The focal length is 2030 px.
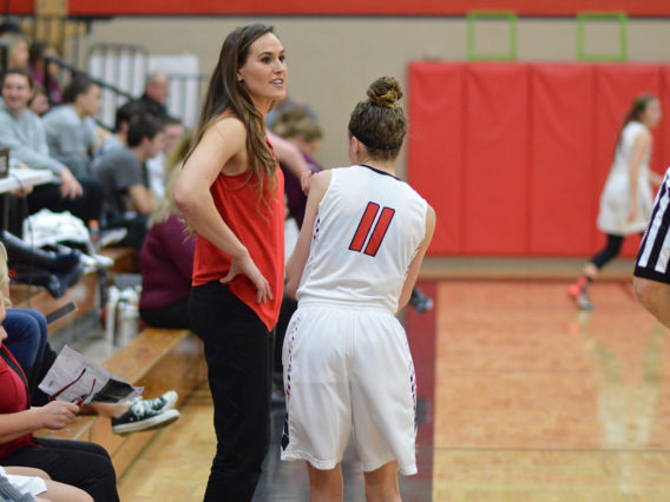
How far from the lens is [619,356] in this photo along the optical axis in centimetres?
1177

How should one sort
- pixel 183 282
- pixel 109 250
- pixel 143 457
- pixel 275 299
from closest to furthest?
pixel 275 299 → pixel 143 457 → pixel 183 282 → pixel 109 250

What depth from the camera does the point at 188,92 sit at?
2119 centimetres

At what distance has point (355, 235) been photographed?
4833mm

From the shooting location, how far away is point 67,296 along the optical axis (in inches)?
386

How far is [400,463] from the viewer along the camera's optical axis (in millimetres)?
4904

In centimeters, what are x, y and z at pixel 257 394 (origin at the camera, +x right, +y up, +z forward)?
(-19, -35, 499)

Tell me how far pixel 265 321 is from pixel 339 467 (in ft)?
1.35

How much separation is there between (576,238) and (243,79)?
1526cm

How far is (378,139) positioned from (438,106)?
49.7 feet

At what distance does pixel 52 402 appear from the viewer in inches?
198

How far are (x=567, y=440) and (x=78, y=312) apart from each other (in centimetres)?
280

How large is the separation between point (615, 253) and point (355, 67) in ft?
20.2

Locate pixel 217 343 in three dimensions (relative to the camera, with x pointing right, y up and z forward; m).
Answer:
(-0.29, -0.23, 4.97)

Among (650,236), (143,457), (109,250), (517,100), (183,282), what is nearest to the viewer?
(650,236)

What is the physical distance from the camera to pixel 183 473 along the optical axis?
24.8 ft

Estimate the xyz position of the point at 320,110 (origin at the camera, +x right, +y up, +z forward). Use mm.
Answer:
(-153, 1462, 21046)

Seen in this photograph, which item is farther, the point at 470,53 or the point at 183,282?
the point at 470,53

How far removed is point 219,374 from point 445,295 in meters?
11.8

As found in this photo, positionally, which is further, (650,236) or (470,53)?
(470,53)

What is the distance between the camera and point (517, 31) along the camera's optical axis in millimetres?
20518

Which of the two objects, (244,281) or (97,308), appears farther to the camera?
(97,308)

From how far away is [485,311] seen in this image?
14995mm
